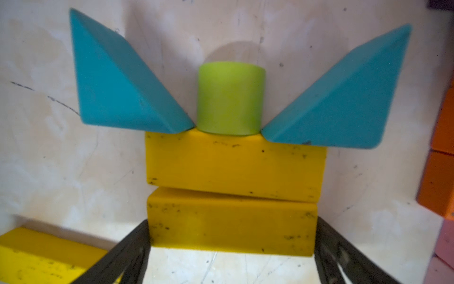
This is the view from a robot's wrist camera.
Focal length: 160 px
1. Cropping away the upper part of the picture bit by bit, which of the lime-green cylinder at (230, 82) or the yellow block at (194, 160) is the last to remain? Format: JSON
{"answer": "the yellow block"}
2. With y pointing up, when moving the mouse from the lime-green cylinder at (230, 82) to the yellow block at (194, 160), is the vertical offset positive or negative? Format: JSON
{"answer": "negative"}
